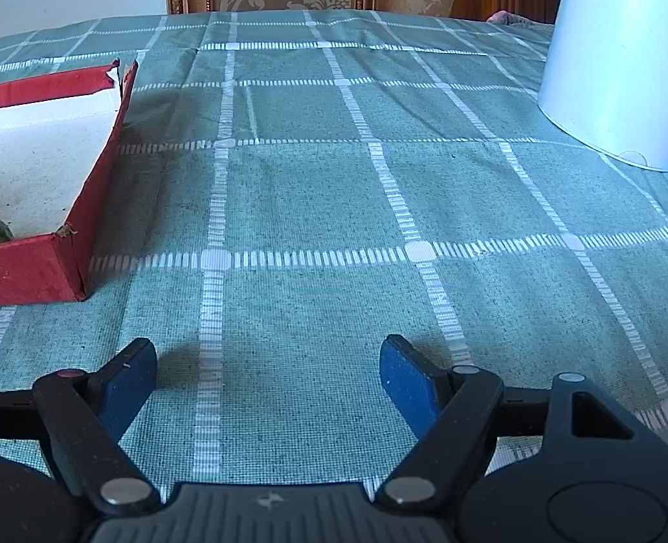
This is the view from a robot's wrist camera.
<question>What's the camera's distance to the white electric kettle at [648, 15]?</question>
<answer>247 mm</answer>
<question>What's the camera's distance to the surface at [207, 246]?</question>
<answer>203 mm</answer>
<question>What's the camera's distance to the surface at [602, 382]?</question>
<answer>163 mm</answer>
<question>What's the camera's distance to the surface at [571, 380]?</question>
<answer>90 mm</answer>
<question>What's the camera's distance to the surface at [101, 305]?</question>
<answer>171 mm</answer>
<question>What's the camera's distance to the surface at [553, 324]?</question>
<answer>185 mm</answer>
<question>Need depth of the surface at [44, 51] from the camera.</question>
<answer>419 mm</answer>
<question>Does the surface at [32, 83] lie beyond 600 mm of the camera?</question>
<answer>No</answer>
